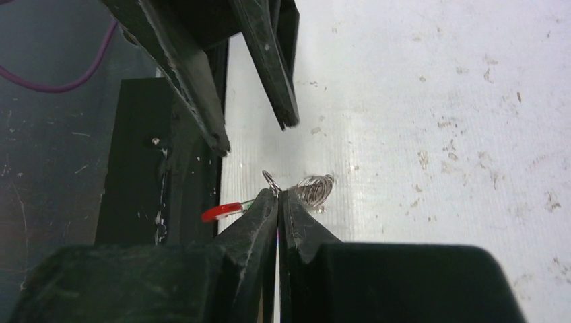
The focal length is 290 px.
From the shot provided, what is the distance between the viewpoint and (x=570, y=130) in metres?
0.32

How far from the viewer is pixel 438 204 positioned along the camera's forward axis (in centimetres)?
30.7

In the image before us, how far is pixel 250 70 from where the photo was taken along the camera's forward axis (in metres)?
0.37

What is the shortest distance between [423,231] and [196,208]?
0.24 metres

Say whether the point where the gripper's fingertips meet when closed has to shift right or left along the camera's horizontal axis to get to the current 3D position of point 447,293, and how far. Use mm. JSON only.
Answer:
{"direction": "right", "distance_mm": 20}

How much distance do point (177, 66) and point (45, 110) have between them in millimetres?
369

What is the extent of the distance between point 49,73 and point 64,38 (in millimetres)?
55

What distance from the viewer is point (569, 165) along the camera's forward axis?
30.9 cm

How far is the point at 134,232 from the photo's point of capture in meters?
0.32

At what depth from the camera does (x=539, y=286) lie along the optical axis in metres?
0.28

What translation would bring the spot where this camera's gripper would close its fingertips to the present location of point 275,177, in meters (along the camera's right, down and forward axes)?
(-0.006, 0.001, 0.178)

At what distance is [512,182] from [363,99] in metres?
0.18

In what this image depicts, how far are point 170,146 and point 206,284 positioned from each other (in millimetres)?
333

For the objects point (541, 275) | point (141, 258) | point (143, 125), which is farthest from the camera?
point (143, 125)

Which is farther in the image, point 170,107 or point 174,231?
point 170,107

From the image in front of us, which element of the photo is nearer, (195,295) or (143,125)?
(195,295)

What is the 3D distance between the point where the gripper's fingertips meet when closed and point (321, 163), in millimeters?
186

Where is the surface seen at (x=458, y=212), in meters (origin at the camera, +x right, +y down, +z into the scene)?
(0.183, 0.054, 0.303)

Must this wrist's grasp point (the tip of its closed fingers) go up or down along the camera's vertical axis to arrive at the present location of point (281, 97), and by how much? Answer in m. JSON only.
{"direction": "up", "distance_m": 0.044}

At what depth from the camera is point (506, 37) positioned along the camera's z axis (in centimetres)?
35.8

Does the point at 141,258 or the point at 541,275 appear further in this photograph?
the point at 541,275

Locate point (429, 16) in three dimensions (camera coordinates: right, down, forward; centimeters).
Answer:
(19.0, -18.7, 37.5)

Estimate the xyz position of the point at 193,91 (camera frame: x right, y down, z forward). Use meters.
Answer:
(-0.037, -0.029, 0.120)

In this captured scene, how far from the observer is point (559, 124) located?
1.058ft

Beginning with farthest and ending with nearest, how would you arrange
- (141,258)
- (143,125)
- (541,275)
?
(143,125)
(541,275)
(141,258)

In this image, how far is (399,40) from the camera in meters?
0.37

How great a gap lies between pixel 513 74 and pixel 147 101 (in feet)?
1.46
